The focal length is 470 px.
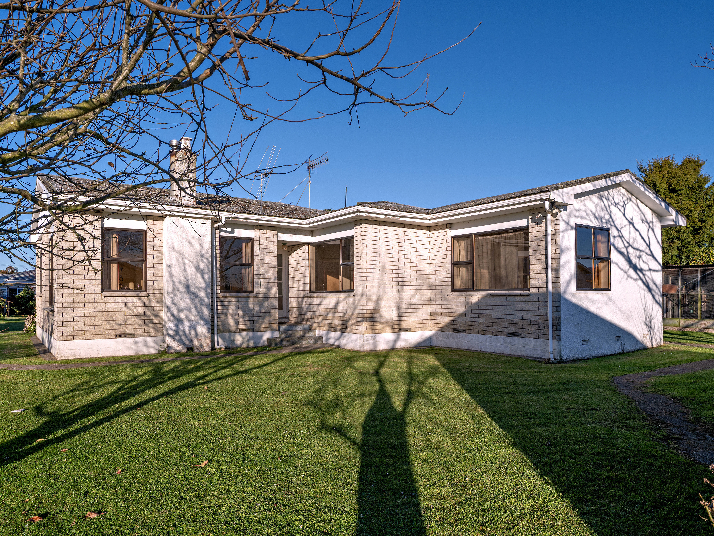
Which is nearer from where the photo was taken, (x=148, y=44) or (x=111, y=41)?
(x=148, y=44)

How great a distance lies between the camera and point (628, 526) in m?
3.20

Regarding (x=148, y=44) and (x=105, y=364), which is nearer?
(x=148, y=44)

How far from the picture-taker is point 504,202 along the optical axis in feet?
35.5

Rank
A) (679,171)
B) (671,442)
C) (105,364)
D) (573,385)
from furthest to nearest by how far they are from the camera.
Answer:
(679,171)
(105,364)
(573,385)
(671,442)

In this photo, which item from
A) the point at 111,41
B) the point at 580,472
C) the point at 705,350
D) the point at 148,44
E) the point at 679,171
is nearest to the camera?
the point at 148,44

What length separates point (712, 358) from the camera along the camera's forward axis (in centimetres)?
1067

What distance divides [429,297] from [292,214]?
4.71 metres

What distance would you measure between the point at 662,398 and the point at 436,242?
722 centimetres

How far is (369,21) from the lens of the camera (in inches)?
111

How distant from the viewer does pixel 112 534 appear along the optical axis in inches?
124

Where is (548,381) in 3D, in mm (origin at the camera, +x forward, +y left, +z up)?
(8141, -3299, -1944)

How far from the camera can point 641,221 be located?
13.2 m

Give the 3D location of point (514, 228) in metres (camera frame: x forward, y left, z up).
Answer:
(11.32, -3.77, 0.94)

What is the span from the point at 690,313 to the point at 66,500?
19096mm

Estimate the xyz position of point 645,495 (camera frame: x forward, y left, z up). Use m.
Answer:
(3.65, -2.22, -1.75)

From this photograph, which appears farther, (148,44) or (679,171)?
(679,171)

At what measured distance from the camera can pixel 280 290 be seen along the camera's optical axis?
1570 cm

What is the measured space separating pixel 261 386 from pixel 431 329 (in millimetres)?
6622

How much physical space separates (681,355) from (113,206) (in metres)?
12.5

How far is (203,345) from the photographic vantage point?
12354mm

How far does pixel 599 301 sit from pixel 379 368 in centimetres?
583

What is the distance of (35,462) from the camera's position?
442cm
